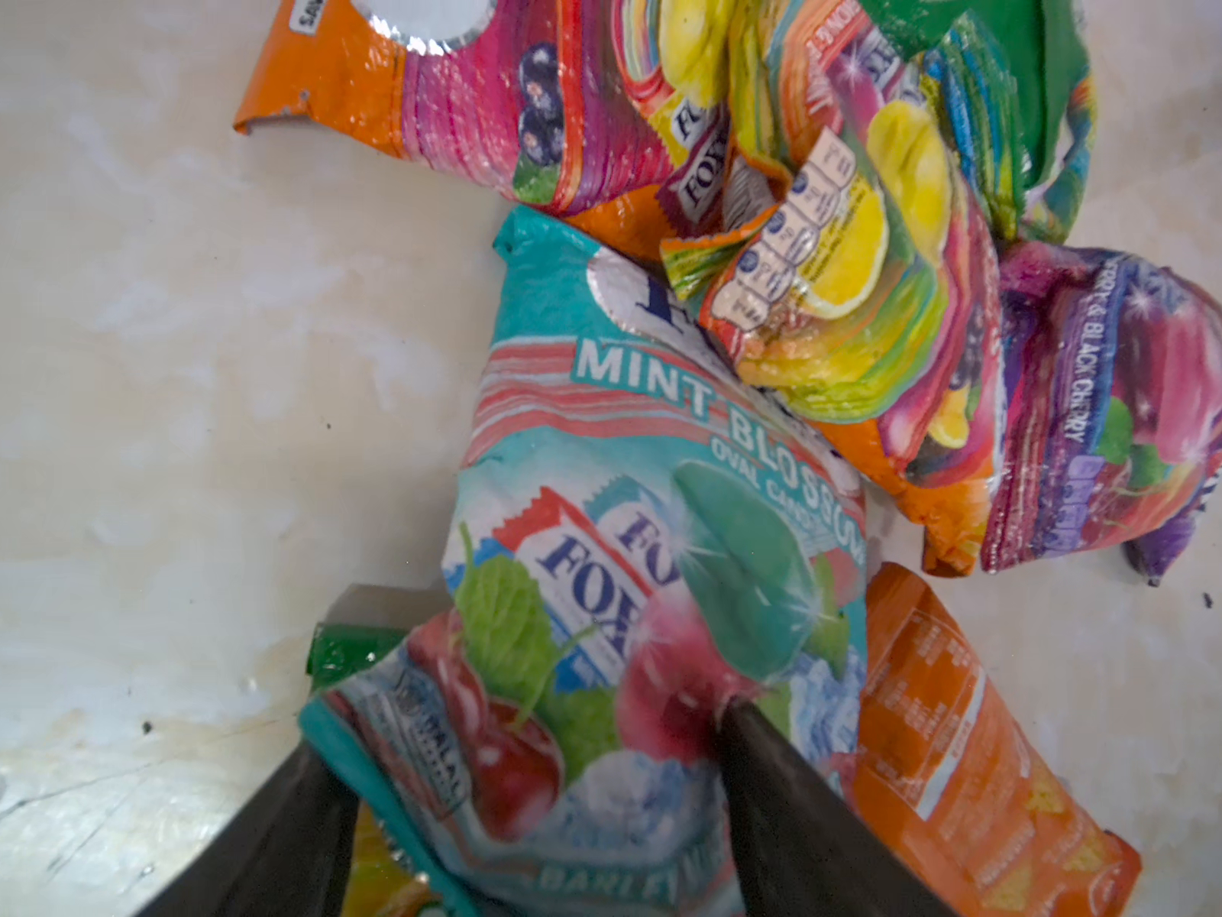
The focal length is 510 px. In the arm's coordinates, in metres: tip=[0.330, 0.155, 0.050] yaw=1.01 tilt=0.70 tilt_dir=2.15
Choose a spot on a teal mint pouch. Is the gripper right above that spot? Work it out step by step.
Teal mint pouch: at (619, 491)
Going straight down, the gripper lands at: (543, 734)
Error right in the picture ≈ 0.011 m
Error up in the picture ≈ 0.041 m
Picture right, in the arm's axes = (cos(yaw), sin(yaw)) = (cos(1.01), sin(1.01)) = (0.532, 0.847)
Picture up, in the arm's axes = (-sin(yaw), cos(yaw)) = (-0.847, 0.532)
Move = error right × picture right + error up × picture up = 0.011 × (0.532, 0.847) + 0.041 × (-0.847, 0.532) = (-0.029, 0.031) m
New position = tip + move = (0.330, 0.155) + (-0.029, 0.031) = (0.301, 0.186) m
Distance to move = √((-0.029)² + 0.031²) = 0.042 m
Lined up (within 0.02 m)? 0.042 ≥ 0.02, so no
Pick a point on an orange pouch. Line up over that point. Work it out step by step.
Orange pouch: at (968, 763)
Going straight down, the gripper lands at: (543, 734)
Error right in the picture ≈ 0.137 m
Error up in the picture ≈ -0.026 m
Picture right, in the arm's axes = (cos(yaw), sin(yaw)) = (cos(1.01), sin(1.01)) = (0.532, 0.847)
Picture up, in the arm's axes = (-sin(yaw), cos(yaw)) = (-0.847, 0.532)
Move = error right × picture right + error up × picture up = 0.137 × (0.532, 0.847) + (-0.026) × (-0.847, 0.532) = (0.095, 0.102) m
New position = tip + move = (0.330, 0.155) + (0.095, 0.102) = (0.425, 0.257) m
Distance to move = √(0.095² + 0.102²) = 0.139 m
Lined up before the move (within 0.02 m)? 0.139 ≥ 0.02, so no
